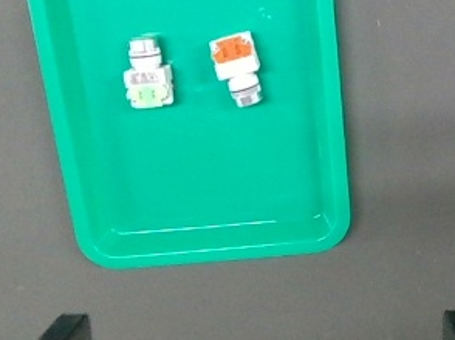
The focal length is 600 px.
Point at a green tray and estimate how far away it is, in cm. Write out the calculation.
Location: (194, 187)
Endpoints: (47, 94), (339, 67)
Apparent span = sqrt((339 - 47)^2 + (94 - 67)^2) = 293 px
Actual span ≈ 26.2 cm
Distance from the camera = focal length * actual span / apparent span = 600 * 26.2 / 293 = 53.7 cm
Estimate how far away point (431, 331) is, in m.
0.630
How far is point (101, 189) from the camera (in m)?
0.579
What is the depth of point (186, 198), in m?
0.589
